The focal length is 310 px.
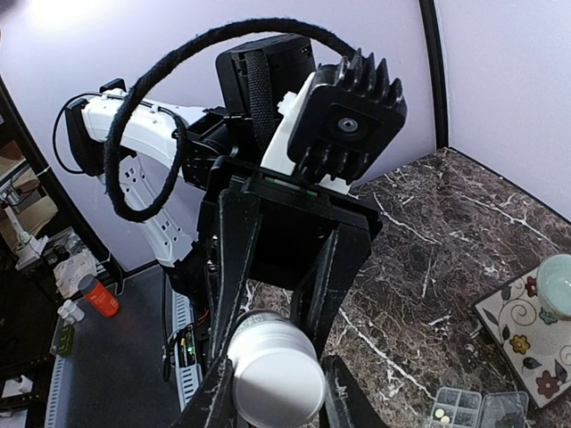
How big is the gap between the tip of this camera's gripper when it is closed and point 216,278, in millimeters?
79

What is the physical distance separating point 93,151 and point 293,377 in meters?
0.409

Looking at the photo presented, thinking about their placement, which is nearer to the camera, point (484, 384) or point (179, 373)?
point (484, 384)

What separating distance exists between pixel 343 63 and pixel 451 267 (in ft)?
1.701

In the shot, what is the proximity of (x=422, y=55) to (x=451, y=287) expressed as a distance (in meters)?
0.611

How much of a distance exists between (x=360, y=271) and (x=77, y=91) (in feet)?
2.251

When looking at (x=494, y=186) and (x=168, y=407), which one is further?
(x=494, y=186)

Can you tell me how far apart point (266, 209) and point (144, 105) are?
0.796ft

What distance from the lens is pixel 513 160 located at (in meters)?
0.586

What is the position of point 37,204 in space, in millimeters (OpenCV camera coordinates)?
(-1107, -46, 1109)

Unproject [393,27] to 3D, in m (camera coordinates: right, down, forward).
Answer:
(0.293, -0.471, 0.631)

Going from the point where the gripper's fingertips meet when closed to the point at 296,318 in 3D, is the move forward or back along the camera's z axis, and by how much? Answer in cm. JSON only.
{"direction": "forward", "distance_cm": 6.3}

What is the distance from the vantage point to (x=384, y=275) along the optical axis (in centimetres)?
53.2

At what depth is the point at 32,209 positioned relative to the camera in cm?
109.8

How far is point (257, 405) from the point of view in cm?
7.9

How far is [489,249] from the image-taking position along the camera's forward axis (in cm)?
48.6

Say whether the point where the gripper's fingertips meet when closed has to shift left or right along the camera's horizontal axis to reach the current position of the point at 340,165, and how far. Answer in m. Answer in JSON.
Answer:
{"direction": "right", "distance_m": 0.026}

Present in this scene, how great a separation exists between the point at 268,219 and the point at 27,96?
673 millimetres

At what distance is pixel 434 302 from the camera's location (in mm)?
451

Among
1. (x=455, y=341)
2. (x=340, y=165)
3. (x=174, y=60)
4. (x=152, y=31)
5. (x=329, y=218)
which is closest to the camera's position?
(x=174, y=60)

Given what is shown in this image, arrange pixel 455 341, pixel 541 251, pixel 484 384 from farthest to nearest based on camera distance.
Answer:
pixel 541 251, pixel 455 341, pixel 484 384

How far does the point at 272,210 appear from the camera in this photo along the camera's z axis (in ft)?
0.501

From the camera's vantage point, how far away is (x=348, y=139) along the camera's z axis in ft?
0.367

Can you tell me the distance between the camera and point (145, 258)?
76.6cm

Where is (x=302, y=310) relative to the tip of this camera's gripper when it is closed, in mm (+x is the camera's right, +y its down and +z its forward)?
(13, -1, 62)

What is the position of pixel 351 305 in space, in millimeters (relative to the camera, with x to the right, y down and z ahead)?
(128, 157, 505)

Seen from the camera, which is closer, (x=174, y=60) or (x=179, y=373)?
(x=174, y=60)
